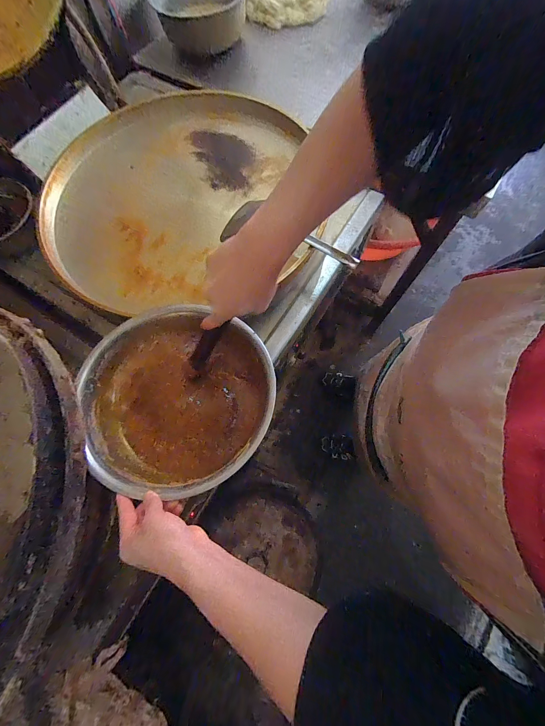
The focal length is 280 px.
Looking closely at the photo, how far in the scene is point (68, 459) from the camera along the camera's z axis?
1.089ft

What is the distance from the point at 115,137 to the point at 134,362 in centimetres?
51.8

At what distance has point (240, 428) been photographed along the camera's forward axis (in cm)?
44.5

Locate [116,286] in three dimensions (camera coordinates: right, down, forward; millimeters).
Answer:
(-278, -136, 503)

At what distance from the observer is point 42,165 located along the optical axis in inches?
24.31

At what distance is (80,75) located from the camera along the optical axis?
2.076 ft

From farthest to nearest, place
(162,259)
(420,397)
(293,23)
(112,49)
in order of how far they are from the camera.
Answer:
1. (293,23)
2. (112,49)
3. (162,259)
4. (420,397)

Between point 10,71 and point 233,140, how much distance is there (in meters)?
0.434

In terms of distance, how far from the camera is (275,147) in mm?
613

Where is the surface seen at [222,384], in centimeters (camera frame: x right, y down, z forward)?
(-8.2, 3.5, 46.9)

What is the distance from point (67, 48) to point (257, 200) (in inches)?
21.36

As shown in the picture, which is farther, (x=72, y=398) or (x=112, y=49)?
(x=112, y=49)

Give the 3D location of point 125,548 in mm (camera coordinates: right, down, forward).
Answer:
(-148, 187, 285)

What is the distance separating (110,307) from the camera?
472 millimetres

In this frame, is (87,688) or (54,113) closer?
(87,688)

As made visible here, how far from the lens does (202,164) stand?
598mm

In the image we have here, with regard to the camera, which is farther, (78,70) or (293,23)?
(293,23)

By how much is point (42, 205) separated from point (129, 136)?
0.240 metres

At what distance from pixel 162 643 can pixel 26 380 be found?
1.326ft

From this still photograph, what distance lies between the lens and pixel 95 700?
1.004 feet

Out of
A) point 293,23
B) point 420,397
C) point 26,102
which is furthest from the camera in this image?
point 293,23

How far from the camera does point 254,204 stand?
0.554m

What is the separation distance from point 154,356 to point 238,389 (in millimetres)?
147
